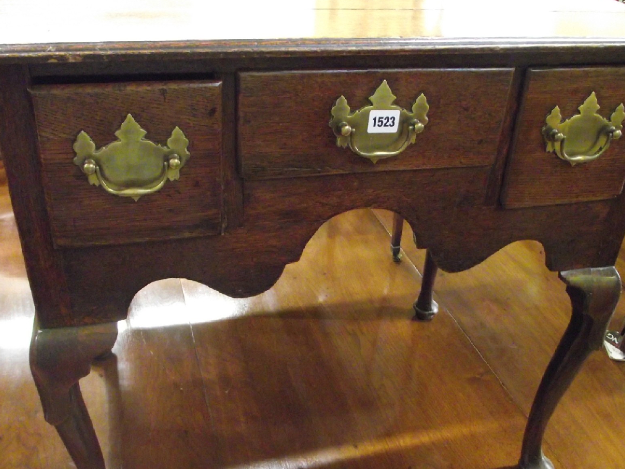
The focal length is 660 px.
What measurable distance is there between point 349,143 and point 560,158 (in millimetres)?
244

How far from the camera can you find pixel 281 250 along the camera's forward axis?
71 centimetres

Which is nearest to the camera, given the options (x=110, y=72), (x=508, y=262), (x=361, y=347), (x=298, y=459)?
(x=110, y=72)

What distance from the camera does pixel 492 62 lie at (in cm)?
67

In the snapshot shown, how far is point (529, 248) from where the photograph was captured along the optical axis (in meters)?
1.61

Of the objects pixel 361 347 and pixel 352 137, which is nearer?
pixel 352 137

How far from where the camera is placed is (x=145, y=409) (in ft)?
3.48

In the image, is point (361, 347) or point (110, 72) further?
point (361, 347)

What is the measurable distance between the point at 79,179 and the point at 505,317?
3.25 feet

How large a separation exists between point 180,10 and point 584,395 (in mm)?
917

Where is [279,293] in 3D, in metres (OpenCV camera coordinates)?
(-0.07, 0.12, 1.39)

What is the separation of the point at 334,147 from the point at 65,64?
0.26 meters

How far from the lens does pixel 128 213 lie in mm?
619

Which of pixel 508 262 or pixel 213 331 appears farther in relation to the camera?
pixel 508 262

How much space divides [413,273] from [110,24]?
3.27 feet

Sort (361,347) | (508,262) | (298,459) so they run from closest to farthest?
(298,459), (361,347), (508,262)

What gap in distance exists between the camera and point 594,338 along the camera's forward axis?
33.3 inches

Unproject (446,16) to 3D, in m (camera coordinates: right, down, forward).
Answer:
(0.14, -0.23, 0.72)

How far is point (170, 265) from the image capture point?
68 centimetres

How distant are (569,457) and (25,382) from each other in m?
0.88

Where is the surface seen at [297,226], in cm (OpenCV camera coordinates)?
(-2, -1, 70)

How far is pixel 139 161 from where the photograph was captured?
0.60 meters

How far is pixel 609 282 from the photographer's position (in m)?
0.82
